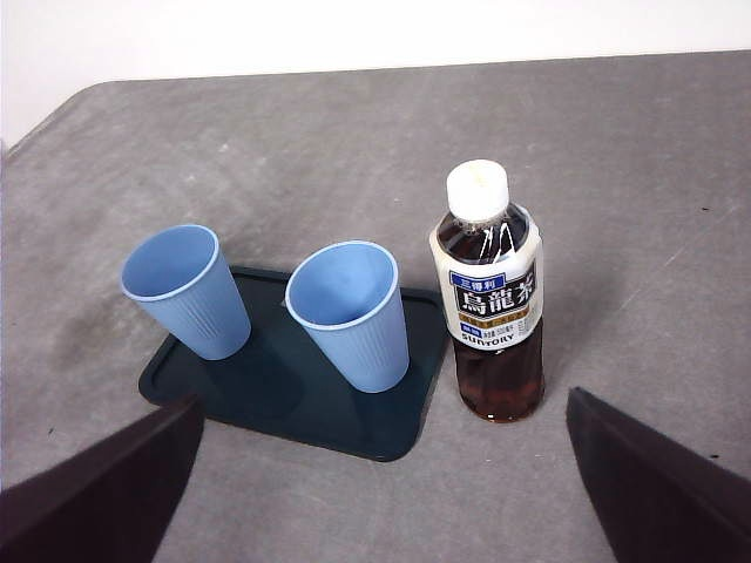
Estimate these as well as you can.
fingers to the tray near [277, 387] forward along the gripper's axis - 0.28 meters
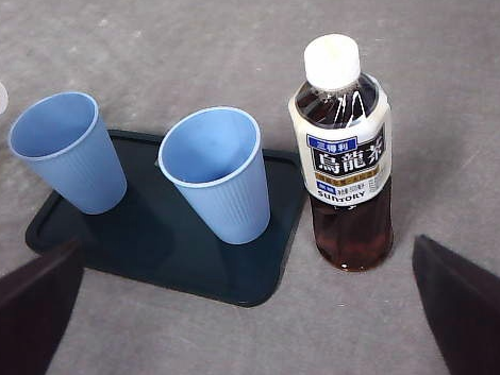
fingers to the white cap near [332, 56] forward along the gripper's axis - 0.16 meters
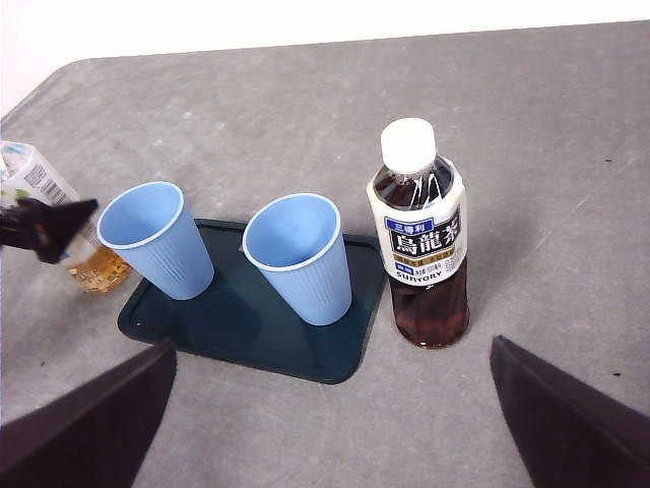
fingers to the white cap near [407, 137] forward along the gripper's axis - 0.16 meters
